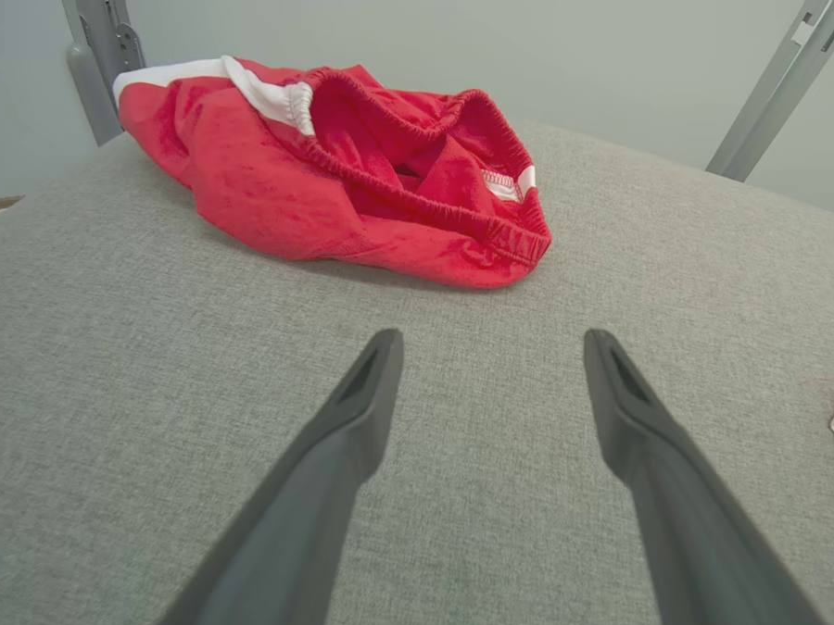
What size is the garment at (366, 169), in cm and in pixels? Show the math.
Physical size ≈ 22.8 cm
Edge pixels: (130, 133), (536, 196)
Apparent size = sqrt((536 - 130)^2 + (196 - 133)^2) = 411 px
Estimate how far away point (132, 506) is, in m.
0.15
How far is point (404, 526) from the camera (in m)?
0.17
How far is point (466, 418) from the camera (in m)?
0.20
